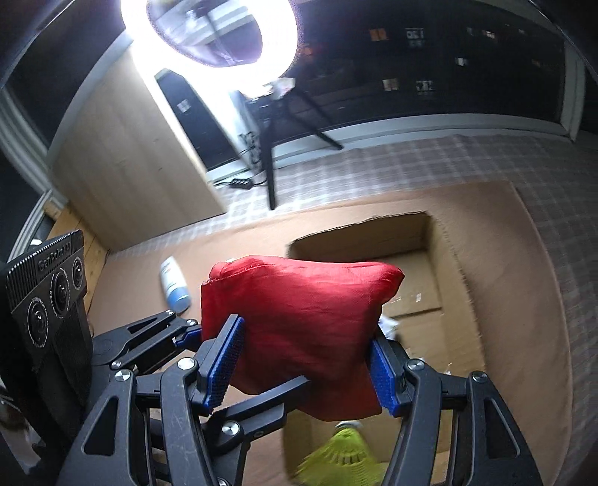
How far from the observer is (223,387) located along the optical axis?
0.080m

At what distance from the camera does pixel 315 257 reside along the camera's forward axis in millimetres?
281

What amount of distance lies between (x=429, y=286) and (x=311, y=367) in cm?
19.2

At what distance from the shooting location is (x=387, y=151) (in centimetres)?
38.2

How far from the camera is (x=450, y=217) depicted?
0.874ft

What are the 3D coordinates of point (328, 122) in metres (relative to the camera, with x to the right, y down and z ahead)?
(0.061, -0.289, 0.429)

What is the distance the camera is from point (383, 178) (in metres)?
0.349

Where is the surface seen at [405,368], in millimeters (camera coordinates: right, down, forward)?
(39, 41, 72)

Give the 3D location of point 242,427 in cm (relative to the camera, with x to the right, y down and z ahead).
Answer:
(-2.4, 7.0, 7.4)

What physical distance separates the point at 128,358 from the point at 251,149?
0.418 meters

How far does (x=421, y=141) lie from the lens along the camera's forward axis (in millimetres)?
364

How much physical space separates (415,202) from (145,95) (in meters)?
0.486

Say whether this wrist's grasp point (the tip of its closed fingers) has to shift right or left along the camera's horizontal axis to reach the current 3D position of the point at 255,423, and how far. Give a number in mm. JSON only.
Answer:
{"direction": "left", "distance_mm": 20}

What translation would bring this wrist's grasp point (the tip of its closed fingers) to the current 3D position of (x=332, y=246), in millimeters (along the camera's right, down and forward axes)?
(36, -50, 136)

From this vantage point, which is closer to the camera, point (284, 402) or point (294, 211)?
point (284, 402)

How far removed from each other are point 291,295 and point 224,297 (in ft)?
0.138

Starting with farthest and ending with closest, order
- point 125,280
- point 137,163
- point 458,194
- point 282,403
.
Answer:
1. point 125,280
2. point 137,163
3. point 458,194
4. point 282,403

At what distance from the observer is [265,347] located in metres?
0.112

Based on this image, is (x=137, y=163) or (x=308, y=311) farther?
(x=137, y=163)

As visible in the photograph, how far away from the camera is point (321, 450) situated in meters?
0.143

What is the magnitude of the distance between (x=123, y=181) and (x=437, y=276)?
2.068ft

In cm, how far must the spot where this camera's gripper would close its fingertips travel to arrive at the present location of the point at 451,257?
15.8

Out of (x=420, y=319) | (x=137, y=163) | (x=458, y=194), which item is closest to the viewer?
(x=420, y=319)

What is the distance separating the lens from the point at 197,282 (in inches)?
14.95

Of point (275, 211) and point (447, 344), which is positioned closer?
point (447, 344)

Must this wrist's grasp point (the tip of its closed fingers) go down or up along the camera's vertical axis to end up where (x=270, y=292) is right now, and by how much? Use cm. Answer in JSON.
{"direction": "up", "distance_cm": 2.0}

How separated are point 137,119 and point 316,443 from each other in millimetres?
571
